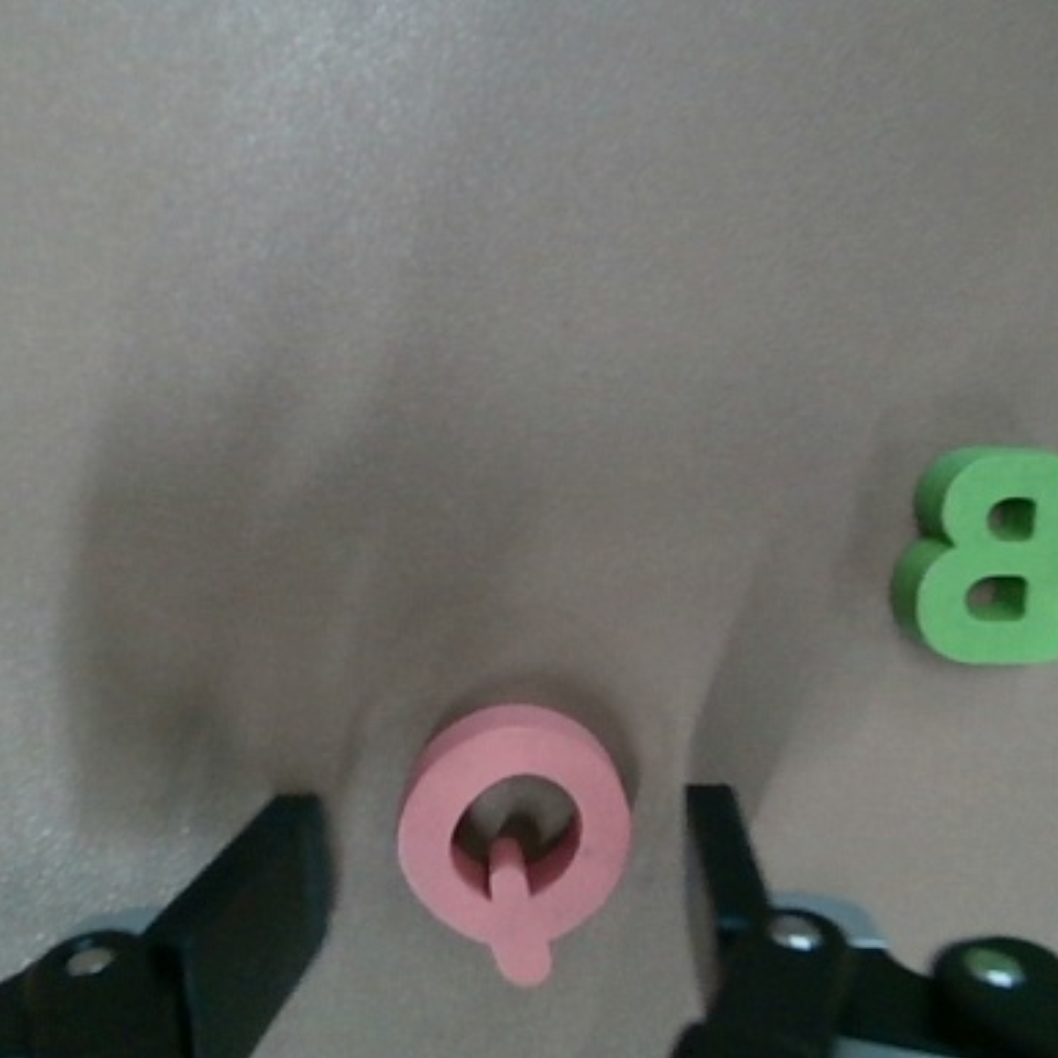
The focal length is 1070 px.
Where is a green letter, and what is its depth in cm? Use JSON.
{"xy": [987, 581], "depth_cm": 15.9}
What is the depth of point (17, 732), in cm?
14.3
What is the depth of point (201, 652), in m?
0.15
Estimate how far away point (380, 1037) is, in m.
0.16
